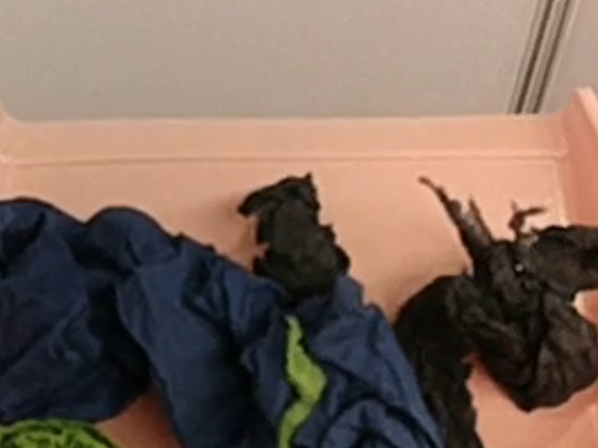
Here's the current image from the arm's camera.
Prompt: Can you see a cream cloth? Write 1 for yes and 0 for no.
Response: 0

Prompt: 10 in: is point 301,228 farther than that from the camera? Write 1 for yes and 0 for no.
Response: 0

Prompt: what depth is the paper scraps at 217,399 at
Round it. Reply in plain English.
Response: 5 in, roughly.

